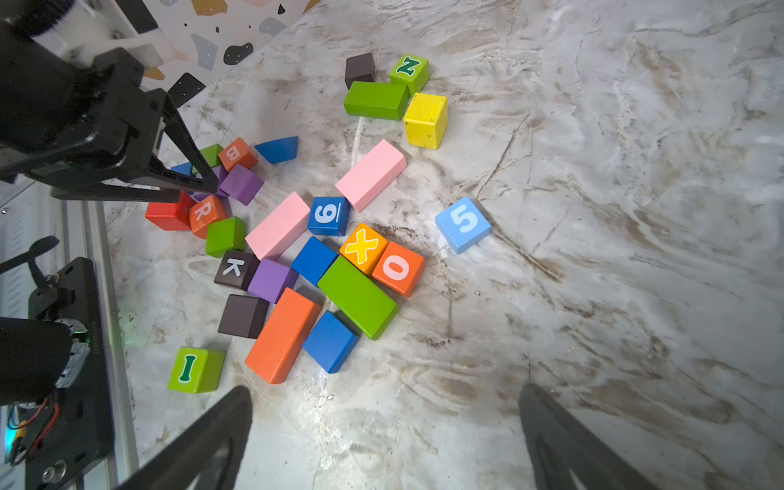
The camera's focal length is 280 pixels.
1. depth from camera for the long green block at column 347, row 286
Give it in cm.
Estimated at 20.6 cm.
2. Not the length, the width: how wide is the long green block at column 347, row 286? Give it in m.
Maybe 0.029 m.
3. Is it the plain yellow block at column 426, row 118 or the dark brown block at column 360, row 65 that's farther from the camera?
The farther one is the dark brown block.
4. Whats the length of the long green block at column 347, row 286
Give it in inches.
2.4 in, roughly.
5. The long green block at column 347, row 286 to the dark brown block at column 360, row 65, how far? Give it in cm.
roughly 22.1 cm
